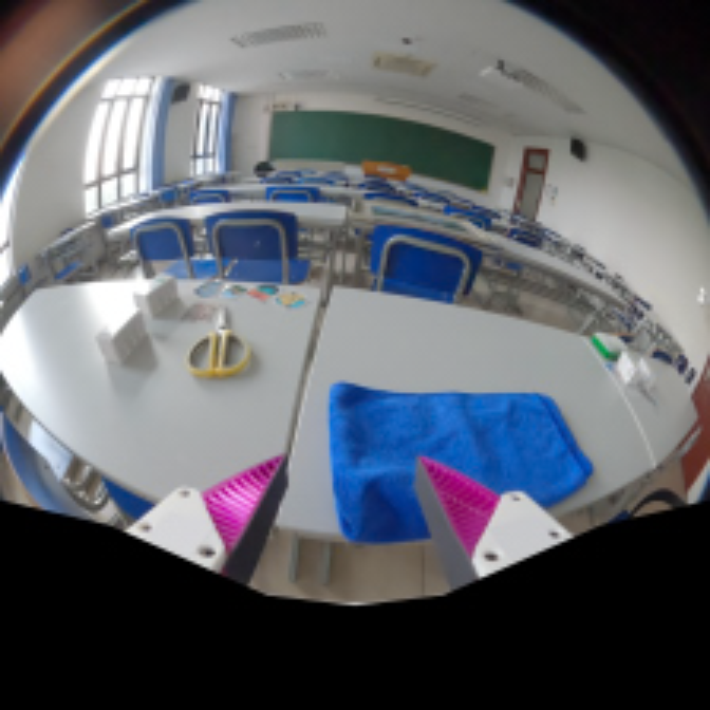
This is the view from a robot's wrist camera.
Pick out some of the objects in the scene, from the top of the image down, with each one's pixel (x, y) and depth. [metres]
green chalkboard: [347, 137]; 5.036 m
brown door: [534, 169]; 4.380 m
blue chair: [296, 191]; 1.659 m
blue chair: [217, 194]; 1.509 m
blue chair: [156, 239]; 0.881 m
blue chair: [248, 245]; 0.955 m
blue chair: [407, 261]; 0.902 m
white box: [156, 293]; 0.354 m
colorful sticker: [290, 299]; 0.437 m
yellow scissors: [220, 337]; 0.328 m
blue towel: [502, 442]; 0.248 m

